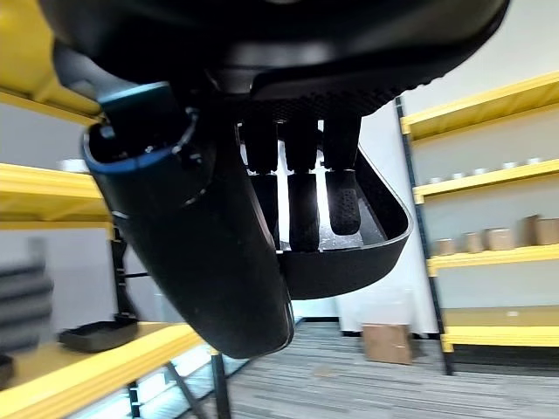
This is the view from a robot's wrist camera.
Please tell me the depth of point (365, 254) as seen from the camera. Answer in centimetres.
10.2cm

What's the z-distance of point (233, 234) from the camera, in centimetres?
7.0cm

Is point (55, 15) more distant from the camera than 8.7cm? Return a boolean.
false

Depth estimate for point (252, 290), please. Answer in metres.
0.081m

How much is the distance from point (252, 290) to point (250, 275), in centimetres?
0.6cm

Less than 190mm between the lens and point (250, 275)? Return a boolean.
true

